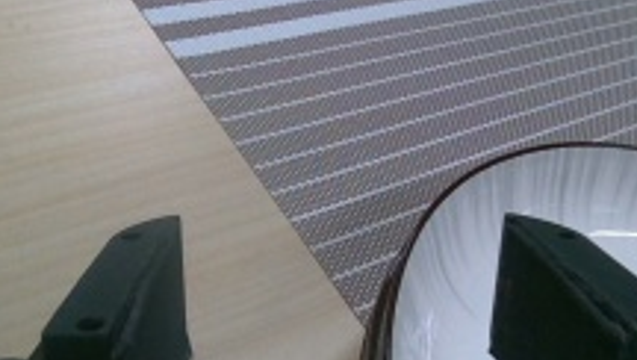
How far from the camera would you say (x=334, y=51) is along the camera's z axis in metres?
0.286

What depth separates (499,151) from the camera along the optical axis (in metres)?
0.269

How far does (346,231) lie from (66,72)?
12.0 centimetres

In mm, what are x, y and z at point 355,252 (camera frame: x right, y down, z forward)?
(12, 24, 214)

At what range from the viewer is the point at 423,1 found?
335 millimetres

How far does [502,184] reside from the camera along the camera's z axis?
187 millimetres

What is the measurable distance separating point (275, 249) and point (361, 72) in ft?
0.350

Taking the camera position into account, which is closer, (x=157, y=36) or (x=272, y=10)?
(x=157, y=36)

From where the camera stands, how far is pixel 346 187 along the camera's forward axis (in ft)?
0.764

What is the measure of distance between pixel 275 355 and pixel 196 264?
3.8 cm

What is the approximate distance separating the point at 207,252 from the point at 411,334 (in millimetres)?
76

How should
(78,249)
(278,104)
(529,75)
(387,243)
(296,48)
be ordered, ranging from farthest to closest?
1. (529,75)
2. (296,48)
3. (278,104)
4. (387,243)
5. (78,249)

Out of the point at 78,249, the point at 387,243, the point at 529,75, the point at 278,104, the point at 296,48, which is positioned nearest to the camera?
the point at 78,249

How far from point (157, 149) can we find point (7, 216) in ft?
0.182

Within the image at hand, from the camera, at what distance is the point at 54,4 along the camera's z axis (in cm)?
26.2

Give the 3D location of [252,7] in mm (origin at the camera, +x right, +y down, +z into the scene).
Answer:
(-30, -78, 294)

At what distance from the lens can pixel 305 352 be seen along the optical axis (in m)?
0.184

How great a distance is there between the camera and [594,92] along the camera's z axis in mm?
317

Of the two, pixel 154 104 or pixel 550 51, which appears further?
pixel 550 51

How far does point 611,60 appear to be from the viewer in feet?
1.123

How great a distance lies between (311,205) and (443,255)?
0.066m

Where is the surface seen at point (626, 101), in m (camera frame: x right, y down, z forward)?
(0.147, -0.037, 0.318)

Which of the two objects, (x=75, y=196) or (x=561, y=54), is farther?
(x=561, y=54)
